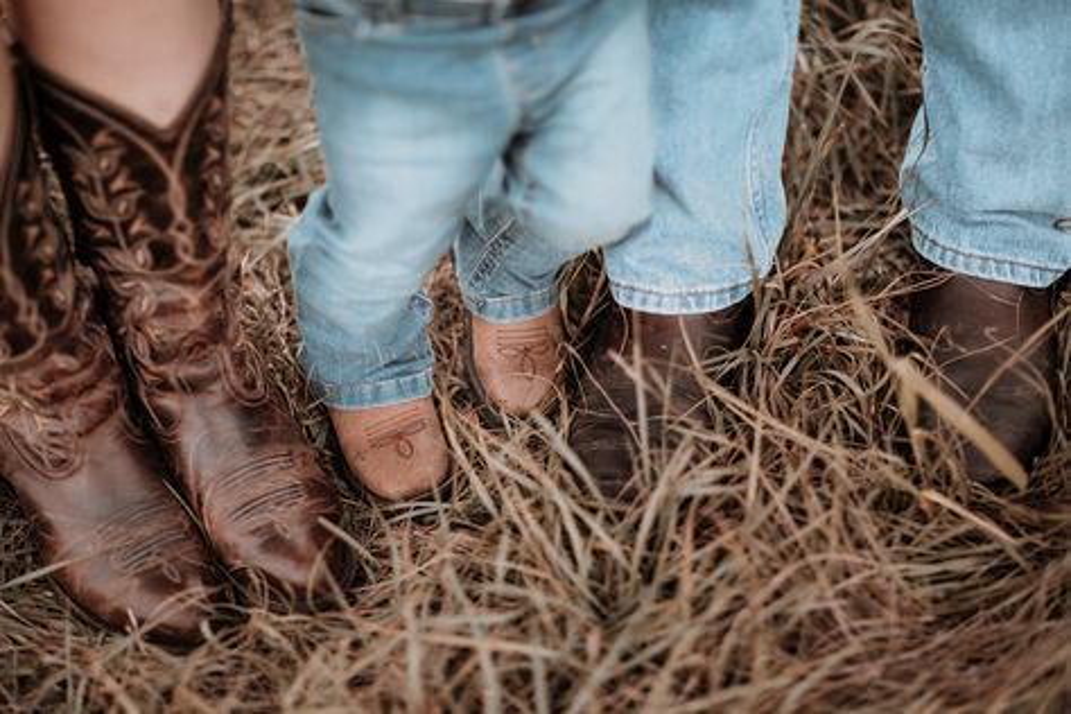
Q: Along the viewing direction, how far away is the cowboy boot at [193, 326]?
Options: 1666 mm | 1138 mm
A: 1138 mm
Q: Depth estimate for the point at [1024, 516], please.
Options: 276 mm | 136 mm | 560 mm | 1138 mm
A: 1138 mm
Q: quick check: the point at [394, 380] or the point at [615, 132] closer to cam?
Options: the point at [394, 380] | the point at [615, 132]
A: the point at [615, 132]
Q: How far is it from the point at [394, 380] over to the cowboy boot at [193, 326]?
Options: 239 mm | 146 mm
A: 146 mm
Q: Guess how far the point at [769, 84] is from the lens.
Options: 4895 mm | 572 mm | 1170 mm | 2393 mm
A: 1170 mm
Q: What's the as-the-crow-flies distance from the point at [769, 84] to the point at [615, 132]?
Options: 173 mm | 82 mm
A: 173 mm
